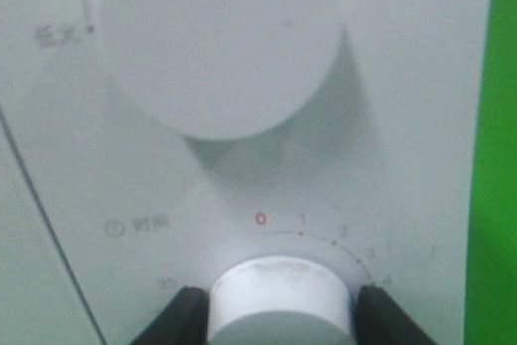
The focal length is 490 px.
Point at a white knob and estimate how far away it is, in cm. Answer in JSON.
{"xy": [219, 55], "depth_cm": 7.8}
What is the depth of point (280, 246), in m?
0.11
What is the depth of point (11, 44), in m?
0.09
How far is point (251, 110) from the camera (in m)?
0.08
